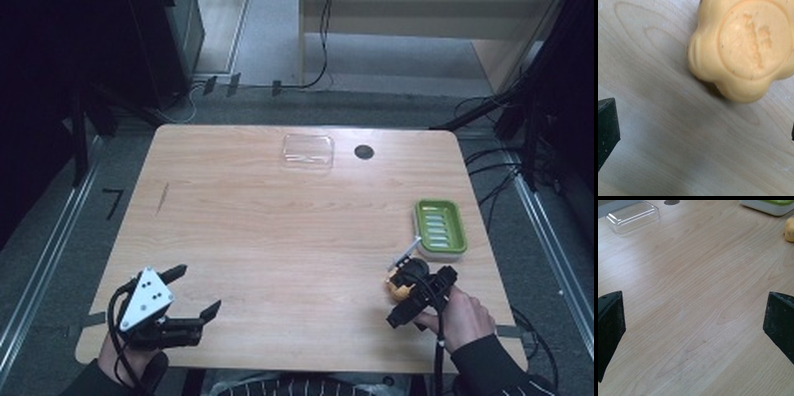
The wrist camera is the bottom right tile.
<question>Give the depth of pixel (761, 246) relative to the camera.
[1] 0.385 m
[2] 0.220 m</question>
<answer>1</answer>
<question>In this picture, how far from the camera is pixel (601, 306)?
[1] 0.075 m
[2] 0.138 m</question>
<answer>1</answer>
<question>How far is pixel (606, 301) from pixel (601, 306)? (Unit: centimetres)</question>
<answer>0.5 cm</answer>
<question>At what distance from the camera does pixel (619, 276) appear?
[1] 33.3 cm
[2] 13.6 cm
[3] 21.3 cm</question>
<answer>1</answer>
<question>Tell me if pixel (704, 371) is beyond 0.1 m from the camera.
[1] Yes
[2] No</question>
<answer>1</answer>
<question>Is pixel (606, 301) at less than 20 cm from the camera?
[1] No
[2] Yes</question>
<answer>2</answer>
